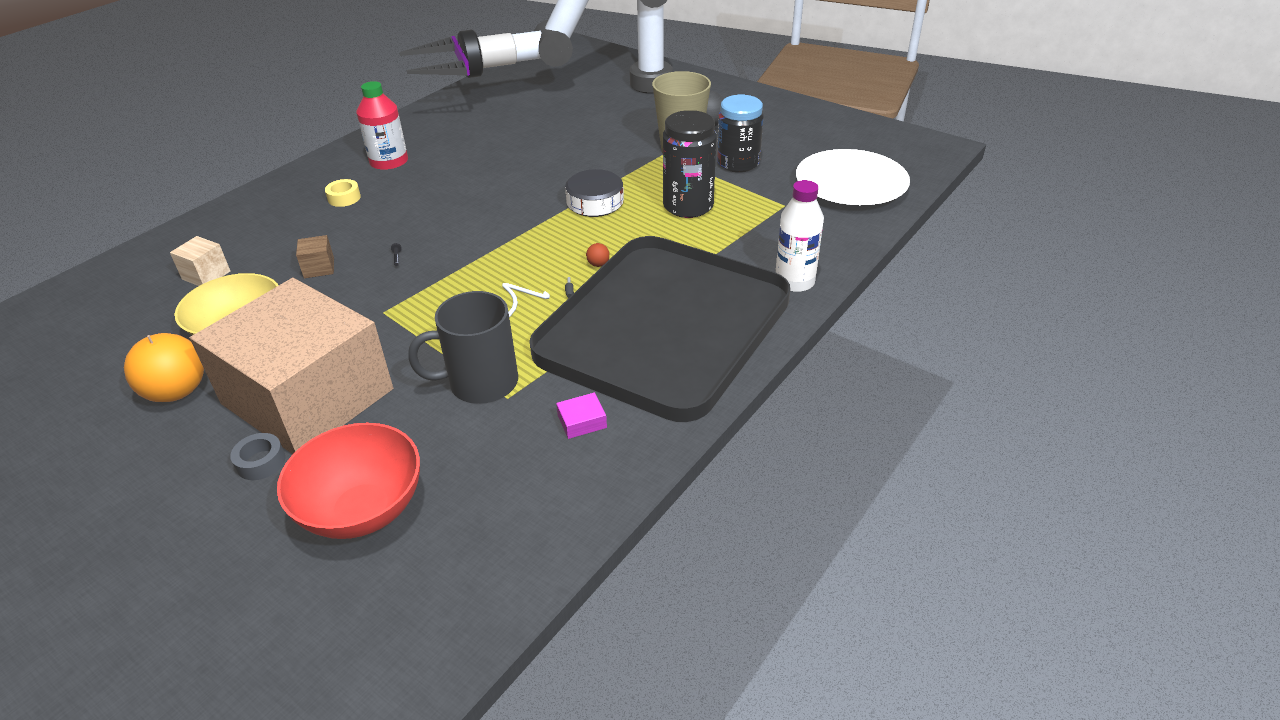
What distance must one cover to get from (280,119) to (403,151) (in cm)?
253.6

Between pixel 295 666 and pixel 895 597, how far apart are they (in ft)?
4.530

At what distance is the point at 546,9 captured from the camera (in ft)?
14.635

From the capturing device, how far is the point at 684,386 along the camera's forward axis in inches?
38.68

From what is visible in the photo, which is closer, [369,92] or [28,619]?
[28,619]

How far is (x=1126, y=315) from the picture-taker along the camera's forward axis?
249.8cm

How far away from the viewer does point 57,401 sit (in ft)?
3.253

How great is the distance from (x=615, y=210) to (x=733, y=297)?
26.2cm

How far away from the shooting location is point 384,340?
3.481 ft

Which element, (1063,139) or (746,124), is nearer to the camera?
(746,124)

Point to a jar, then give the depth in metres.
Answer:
(740, 133), 1.300 metres

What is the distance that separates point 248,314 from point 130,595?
307 mm

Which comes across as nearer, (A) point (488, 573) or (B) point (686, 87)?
(A) point (488, 573)

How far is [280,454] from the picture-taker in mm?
905

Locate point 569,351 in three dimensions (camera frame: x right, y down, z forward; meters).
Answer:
(-0.084, -0.010, 1.032)

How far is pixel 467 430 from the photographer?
94.3 cm

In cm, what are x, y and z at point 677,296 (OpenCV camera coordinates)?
(4.8, -8.1, 110.9)

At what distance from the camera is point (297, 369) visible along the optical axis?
2.865 ft
